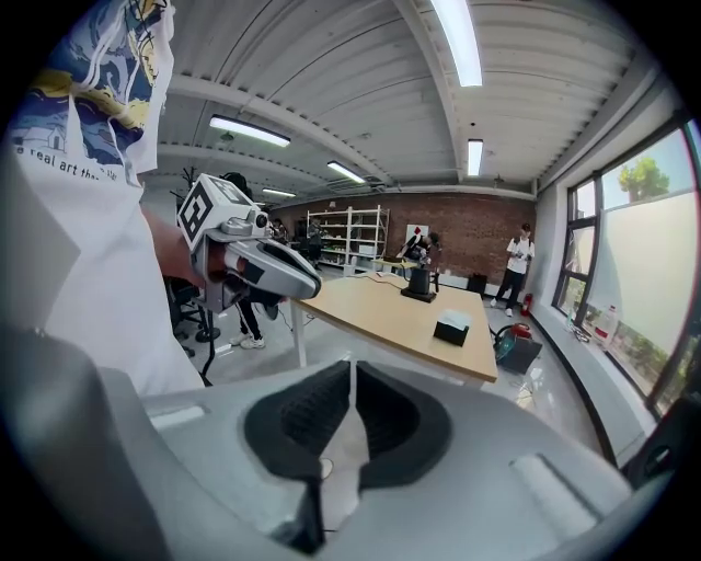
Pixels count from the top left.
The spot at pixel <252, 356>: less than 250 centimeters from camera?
Yep
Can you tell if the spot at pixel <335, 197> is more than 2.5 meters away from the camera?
Yep
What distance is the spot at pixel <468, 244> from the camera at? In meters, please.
3.582 meters
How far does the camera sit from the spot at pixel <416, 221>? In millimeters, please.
4253 millimeters
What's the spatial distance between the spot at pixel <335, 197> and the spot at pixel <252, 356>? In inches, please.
217.9 inches
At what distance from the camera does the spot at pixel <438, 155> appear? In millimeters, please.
2574 millimeters
